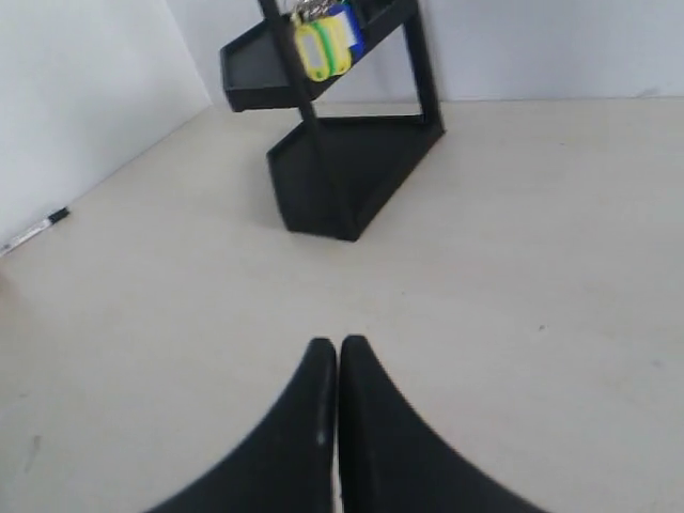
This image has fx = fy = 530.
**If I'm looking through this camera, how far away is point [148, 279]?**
approx. 65.1cm

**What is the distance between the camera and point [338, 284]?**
approx. 51.3cm

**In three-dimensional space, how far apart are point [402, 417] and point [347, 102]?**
approx. 83.2cm

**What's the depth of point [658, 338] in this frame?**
approx. 35.3cm

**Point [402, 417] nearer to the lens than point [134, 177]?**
yes

